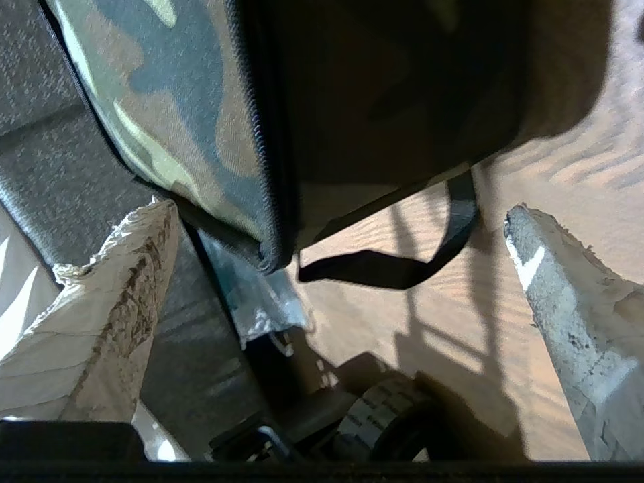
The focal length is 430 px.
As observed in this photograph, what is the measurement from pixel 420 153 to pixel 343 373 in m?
0.59

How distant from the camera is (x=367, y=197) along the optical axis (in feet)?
0.70

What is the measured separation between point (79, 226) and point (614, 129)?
0.67 metres

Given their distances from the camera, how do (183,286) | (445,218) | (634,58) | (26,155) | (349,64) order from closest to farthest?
(349,64)
(634,58)
(445,218)
(26,155)
(183,286)

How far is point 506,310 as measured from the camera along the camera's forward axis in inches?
14.47

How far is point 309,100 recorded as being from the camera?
0.542 feet

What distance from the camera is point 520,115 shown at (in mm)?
274

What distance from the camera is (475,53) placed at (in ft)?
0.71

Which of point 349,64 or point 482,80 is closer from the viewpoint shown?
point 349,64

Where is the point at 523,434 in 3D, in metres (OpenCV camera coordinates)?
(0.197, 0.189, 0.430)

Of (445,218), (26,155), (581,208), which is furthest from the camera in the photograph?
(26,155)

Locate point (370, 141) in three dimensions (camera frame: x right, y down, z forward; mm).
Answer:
(21, -45, 196)

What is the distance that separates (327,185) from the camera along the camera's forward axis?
0.19 metres

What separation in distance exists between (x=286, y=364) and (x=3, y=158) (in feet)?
2.29

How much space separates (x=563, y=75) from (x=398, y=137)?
114 mm

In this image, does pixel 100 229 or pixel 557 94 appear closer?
pixel 557 94

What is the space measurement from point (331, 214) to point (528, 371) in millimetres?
278

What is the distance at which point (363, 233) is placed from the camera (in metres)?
0.48

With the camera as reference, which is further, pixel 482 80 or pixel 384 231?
pixel 384 231

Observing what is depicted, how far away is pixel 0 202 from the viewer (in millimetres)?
588

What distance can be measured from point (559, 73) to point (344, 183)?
0.487 ft

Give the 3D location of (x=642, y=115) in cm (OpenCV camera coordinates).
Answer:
(16.2, -6.4, 22.5)

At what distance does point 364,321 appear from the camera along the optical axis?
58.9 centimetres
